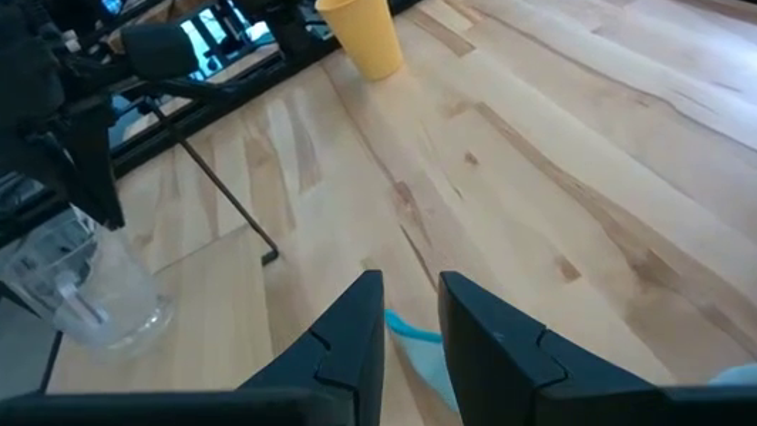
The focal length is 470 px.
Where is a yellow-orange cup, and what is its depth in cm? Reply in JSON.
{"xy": [353, 6], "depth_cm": 51.1}
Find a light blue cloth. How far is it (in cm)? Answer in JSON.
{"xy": [419, 341], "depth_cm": 30.7}
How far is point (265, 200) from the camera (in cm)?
50.9
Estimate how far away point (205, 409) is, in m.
0.035
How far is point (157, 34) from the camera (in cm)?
27.8
